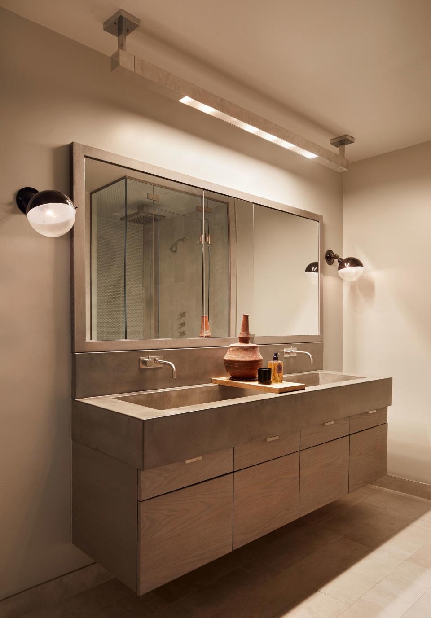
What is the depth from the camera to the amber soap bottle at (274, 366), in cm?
229.1
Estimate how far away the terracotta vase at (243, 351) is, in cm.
237.5
